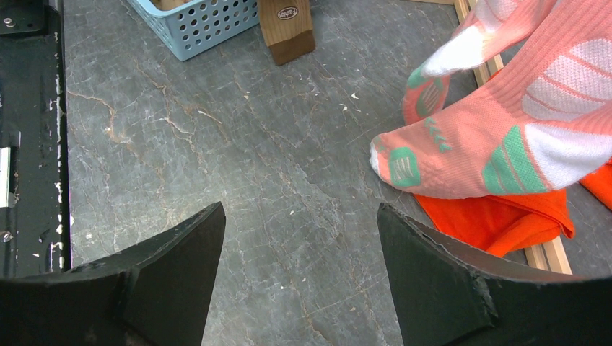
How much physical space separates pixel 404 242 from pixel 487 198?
32.2 centimetres

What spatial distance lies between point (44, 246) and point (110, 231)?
5.9 cm

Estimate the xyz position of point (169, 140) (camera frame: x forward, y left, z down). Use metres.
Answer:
(0.364, 0.158, -0.039)

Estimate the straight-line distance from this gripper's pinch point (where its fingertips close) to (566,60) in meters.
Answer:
0.172

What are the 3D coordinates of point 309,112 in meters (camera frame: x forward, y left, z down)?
(0.402, -0.007, -0.079)

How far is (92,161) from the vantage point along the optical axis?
34.3cm

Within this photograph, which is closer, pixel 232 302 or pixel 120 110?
pixel 232 302

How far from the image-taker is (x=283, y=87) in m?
0.412

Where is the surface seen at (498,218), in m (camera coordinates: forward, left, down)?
(0.367, -0.230, 0.053)

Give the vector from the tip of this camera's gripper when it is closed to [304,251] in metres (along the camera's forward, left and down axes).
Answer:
(0.184, -0.002, 0.067)

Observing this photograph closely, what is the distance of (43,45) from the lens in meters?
0.390

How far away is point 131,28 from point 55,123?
0.533 feet

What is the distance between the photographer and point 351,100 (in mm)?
417

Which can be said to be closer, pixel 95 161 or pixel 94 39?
pixel 95 161

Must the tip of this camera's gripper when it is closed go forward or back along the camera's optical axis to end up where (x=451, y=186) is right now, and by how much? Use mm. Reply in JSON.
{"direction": "forward", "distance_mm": 132}

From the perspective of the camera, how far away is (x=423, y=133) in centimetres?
27.8

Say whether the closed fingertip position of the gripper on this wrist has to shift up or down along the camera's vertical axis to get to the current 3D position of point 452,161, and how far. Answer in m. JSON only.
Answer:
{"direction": "up", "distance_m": 0.027}

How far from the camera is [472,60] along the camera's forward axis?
21.4 centimetres

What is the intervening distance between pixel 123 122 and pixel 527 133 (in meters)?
0.399

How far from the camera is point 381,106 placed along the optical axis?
420 mm

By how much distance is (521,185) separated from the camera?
22.9cm

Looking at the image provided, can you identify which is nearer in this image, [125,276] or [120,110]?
[125,276]

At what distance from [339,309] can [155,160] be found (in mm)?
258

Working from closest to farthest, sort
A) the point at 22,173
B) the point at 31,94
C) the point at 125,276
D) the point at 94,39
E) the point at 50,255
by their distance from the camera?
1. the point at 125,276
2. the point at 50,255
3. the point at 22,173
4. the point at 31,94
5. the point at 94,39

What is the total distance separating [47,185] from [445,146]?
398mm

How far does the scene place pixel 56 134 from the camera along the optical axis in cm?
35.0

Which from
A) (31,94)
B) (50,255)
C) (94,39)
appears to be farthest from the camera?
(94,39)
